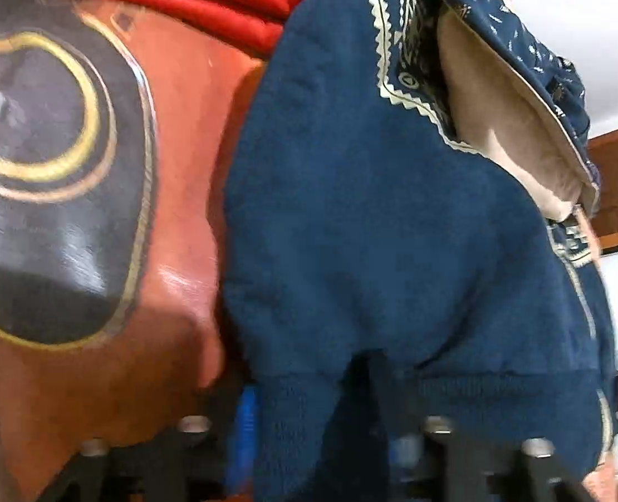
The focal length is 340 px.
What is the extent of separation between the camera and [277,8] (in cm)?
14.9

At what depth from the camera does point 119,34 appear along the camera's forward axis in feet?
0.355

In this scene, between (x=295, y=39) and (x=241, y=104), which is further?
(x=241, y=104)

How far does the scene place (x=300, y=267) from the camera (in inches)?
4.27

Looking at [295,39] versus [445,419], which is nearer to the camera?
[445,419]

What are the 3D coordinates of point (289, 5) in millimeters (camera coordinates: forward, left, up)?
(149, 11, 132)

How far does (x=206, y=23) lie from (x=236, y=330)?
15.3 centimetres

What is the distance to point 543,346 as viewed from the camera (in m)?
0.122

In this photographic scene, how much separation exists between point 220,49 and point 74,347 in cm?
15.2

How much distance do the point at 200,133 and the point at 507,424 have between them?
0.169m

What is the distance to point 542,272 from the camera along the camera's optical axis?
0.127 meters

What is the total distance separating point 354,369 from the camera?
10.8 centimetres

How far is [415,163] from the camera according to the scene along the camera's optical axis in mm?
134

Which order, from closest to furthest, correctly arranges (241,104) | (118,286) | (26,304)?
(26,304)
(118,286)
(241,104)

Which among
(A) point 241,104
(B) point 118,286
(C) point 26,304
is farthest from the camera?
(A) point 241,104

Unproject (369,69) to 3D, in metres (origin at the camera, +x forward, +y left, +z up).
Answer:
(0.133, -0.026, 0.080)

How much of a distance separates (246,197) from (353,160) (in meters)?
0.044

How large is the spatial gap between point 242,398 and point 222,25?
0.174 metres

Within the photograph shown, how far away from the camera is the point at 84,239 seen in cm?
8.4

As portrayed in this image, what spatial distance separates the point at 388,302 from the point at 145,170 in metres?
0.096

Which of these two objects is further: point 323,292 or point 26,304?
point 323,292

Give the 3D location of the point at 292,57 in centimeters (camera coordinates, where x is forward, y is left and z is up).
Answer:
(11.5, 0.7, 7.3)

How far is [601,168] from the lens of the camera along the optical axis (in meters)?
1.490
